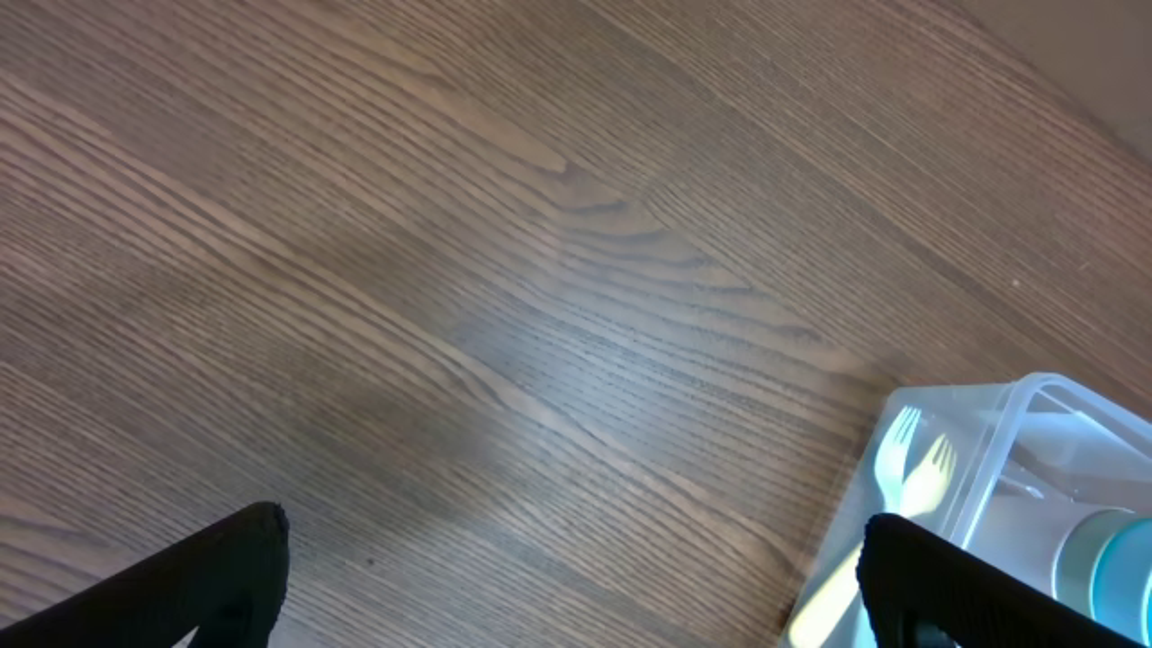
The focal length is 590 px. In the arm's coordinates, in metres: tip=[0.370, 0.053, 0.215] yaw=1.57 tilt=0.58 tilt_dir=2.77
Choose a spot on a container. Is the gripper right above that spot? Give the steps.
Container: at (1050, 443)
Spot straight below the gripper: (478, 421)
Error right in the picture ~ 0.326 m
Error up in the picture ~ -0.012 m
Picture right, in the arm's axes = (cos(yaw), sin(yaw)) = (cos(1.57), sin(1.57)) = (0.001, 1.000)
Picture up, in the arm's axes = (-sin(yaw), cos(yaw)) = (-1.000, 0.001)
Move = error right * picture right + error up * picture up = 0.326 * (0.001, 1.000) + (-0.012) * (-1.000, 0.001) = (0.012, 0.326) m
Goal = tip + move = (0.370, 0.053) + (0.012, 0.326) = (0.382, 0.379) m
Length of the move = sqrt(0.012**2 + 0.326**2) = 0.326 m
Lined up (within 0.02 m)? 0.326 >= 0.02, so no
